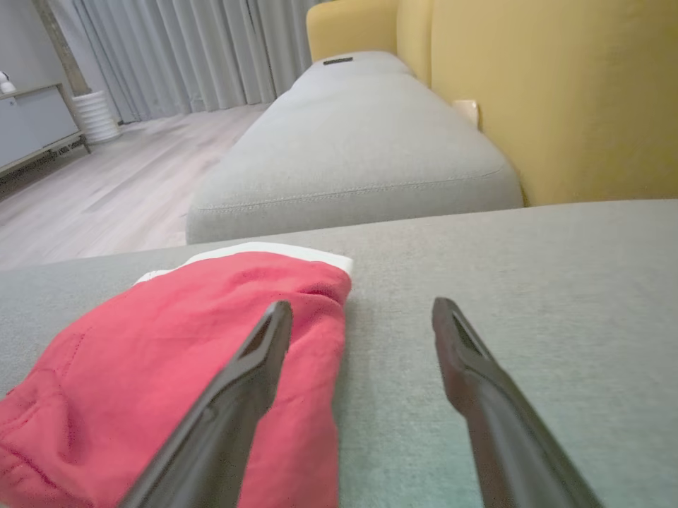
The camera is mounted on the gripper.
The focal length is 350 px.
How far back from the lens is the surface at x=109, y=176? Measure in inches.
about 82.9 inches

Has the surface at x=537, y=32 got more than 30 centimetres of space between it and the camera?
yes

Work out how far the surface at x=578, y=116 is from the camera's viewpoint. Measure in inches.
about 17.4 inches

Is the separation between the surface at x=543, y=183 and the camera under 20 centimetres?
no

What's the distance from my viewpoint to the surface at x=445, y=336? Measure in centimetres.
about 9.3 centimetres

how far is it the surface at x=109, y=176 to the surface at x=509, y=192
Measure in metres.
about 2.263 metres

